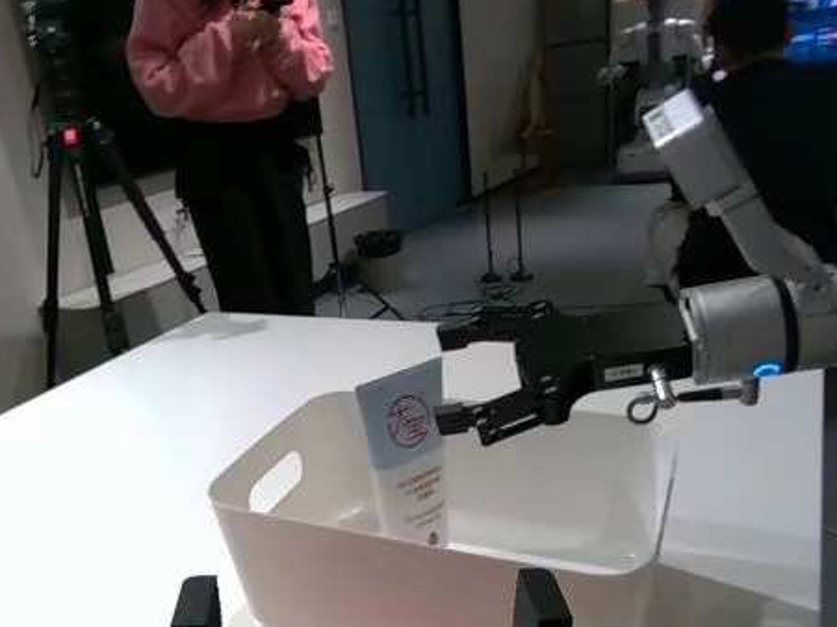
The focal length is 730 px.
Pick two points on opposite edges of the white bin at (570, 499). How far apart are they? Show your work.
Real size: about 29.6 cm
Opposite edges: (212, 486), (649, 573)
Size in pixels = sqrt((649 - 212)^2 + (573 - 486)^2) = 446 px
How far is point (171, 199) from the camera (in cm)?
294.3
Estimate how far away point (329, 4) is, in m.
3.547
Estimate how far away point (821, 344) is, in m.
0.388
